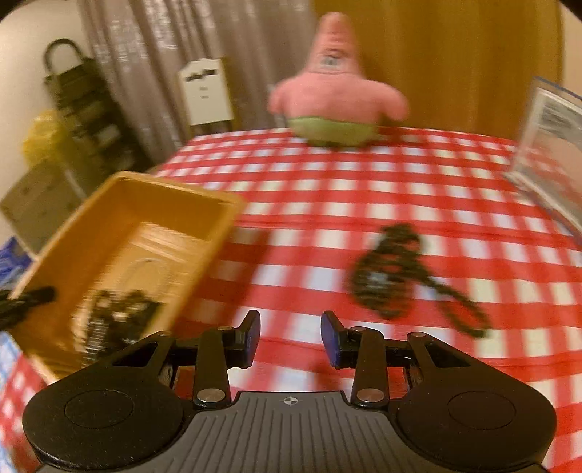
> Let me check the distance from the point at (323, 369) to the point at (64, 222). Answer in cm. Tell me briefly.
Estimated: 164.1 centimeters.
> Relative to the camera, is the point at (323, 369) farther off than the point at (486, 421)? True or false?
True
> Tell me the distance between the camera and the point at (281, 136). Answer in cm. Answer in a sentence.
It's roughly 52.2 centimeters from the lens.
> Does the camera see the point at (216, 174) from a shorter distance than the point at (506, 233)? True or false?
False
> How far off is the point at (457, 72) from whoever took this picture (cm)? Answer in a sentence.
I'd say 34.3 centimeters.
